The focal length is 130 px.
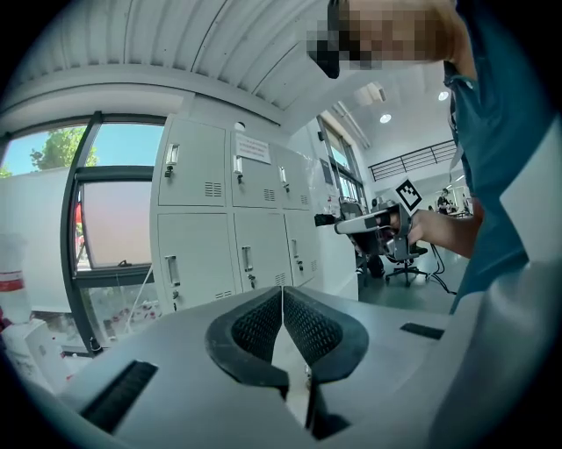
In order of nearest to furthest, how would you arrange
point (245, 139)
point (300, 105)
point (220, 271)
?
point (220, 271)
point (245, 139)
point (300, 105)

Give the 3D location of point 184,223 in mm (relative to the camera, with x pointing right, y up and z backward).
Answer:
(-362, -1, -433)

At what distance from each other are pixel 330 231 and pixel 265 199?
575 millimetres

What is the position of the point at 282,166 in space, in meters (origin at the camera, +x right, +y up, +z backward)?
(0.004, 0.370, -0.823)

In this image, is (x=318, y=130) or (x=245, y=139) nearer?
(x=245, y=139)

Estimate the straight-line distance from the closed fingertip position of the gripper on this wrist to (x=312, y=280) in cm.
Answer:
80.9

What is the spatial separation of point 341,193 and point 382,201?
10.154 ft

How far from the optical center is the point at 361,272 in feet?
6.077

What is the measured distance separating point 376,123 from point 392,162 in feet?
5.720

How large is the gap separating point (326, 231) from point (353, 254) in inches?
20.41

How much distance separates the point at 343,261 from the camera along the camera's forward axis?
1.067 m

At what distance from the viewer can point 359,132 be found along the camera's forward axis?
4.103 meters

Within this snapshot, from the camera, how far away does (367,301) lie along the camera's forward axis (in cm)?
139.2

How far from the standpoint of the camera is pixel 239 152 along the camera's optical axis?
630 millimetres

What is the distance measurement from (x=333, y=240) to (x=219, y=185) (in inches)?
34.26

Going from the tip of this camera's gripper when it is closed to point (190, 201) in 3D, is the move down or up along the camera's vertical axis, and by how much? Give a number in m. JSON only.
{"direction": "up", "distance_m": 0.138}

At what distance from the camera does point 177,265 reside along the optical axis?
0.393 metres

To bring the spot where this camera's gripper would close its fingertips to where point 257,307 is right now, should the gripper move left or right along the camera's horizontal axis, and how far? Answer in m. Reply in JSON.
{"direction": "left", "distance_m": 0.023}

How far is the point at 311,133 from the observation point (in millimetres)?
2153

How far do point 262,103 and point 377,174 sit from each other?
17.569 ft

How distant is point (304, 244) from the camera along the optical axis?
82.8 centimetres

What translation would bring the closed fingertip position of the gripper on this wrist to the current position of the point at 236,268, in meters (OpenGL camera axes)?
(-0.200, -0.143, -0.422)

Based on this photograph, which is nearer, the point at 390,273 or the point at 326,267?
the point at 326,267

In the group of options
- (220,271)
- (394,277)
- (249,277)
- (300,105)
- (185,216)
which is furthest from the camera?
(394,277)

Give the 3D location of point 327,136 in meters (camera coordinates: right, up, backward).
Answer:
(1.280, 2.445, -3.248)

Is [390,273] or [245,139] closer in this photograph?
[245,139]

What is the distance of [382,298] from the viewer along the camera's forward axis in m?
1.337
